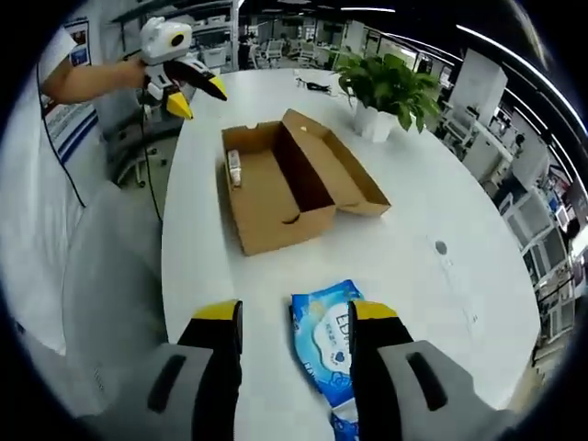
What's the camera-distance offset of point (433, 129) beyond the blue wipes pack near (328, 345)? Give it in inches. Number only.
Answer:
99.9
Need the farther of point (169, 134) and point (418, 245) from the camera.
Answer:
point (169, 134)
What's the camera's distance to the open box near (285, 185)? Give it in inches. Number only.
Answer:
17.2
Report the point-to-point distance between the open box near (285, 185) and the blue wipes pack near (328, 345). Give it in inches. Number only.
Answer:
13.3
